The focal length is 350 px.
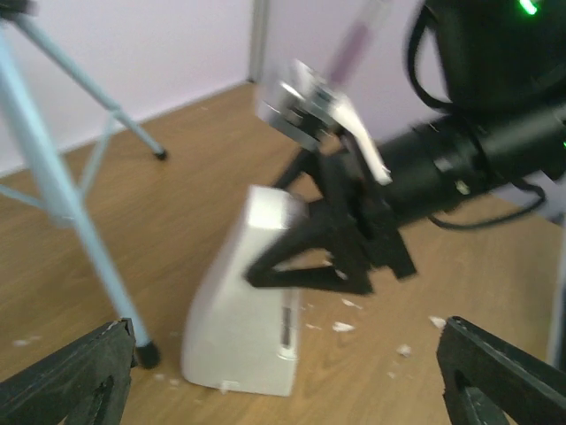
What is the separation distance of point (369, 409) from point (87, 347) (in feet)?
1.067

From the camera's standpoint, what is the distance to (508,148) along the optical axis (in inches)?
7.08

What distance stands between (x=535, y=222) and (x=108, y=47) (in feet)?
2.496

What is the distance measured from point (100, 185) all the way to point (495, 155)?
495mm

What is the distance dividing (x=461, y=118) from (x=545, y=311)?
397mm

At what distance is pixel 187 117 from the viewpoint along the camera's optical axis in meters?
0.672

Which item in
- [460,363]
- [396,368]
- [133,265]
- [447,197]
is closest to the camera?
[460,363]

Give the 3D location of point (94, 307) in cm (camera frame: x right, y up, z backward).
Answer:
(-19.9, -9.7, -36.6)

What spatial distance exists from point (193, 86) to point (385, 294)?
1.878ft

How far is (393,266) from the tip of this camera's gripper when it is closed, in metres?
0.118

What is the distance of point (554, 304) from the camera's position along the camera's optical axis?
0.460m

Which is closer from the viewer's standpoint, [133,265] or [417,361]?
[417,361]

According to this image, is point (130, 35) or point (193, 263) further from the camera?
point (130, 35)

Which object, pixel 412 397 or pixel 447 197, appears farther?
pixel 412 397

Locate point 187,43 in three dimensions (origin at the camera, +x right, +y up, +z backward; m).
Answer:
(-0.183, 0.333, -0.666)

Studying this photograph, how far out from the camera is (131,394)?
12.24 inches

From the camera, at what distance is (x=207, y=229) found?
0.468m

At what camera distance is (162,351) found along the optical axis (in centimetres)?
34.3

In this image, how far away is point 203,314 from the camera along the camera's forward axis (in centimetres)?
26.4

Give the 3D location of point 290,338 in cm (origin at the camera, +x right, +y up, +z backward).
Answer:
(0.8, -10.5, -29.8)

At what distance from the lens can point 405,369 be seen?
0.365 metres

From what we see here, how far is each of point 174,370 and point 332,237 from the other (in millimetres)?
240

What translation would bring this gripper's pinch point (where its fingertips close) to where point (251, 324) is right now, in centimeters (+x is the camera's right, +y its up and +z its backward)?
(-2.3, -4.7, -16.7)

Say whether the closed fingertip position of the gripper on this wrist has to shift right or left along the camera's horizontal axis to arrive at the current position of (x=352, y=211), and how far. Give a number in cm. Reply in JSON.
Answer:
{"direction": "right", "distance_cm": 3.7}

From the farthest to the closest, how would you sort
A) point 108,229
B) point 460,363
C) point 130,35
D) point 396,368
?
1. point 130,35
2. point 108,229
3. point 396,368
4. point 460,363

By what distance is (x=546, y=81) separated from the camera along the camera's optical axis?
15.5 centimetres

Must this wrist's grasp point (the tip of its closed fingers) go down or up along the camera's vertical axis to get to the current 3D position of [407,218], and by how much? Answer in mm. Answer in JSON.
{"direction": "up", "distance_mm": 33}
